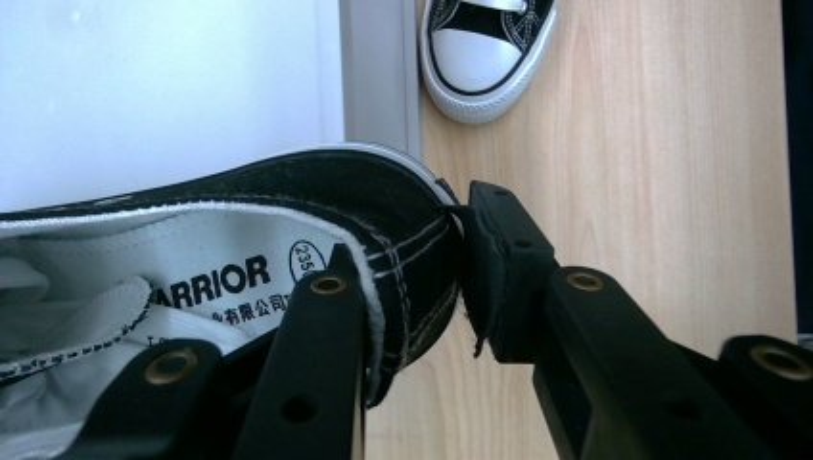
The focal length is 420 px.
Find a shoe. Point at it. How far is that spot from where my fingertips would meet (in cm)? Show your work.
Where the fingertips would meet: pixel (444, 254), depth ≈ 11.2 cm
Shoe: pixel (484, 35), depth ≈ 26.9 cm
Forward = object depth - fingertip depth = 26.9 - 11.2 = 15.7 cm
Right of the fingertips ≈ 4.1 cm
Down from the fingertips ≈ -13.3 cm
Distance = sqrt(forward^2 + right^2 + down^2) = sqrt(15.7^2 + 4.1^2 + (-13.3)^2) = 21.0 cm
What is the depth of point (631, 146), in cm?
29.5
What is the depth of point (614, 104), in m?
0.296
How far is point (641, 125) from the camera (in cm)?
29.3
